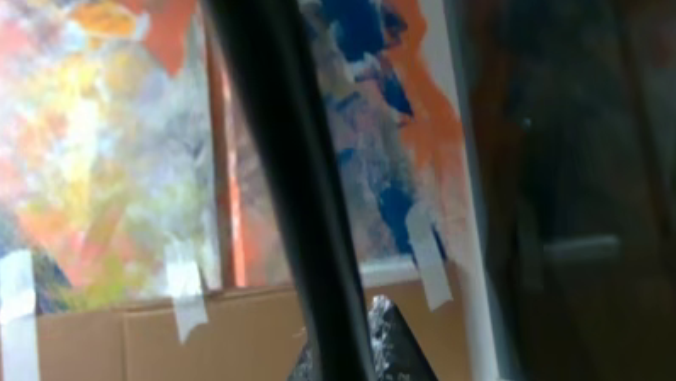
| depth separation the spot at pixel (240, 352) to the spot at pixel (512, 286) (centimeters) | 15.2 |
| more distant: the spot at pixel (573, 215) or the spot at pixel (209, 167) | spot at pixel (573, 215) |
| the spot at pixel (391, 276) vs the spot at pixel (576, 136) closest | spot at pixel (391, 276) |
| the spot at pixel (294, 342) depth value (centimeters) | 98.4 |
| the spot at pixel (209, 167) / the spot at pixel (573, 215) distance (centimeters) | 76.4 |
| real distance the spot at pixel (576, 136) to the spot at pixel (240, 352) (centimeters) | 84.3 |
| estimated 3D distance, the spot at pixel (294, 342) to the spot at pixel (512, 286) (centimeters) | 45.0 |
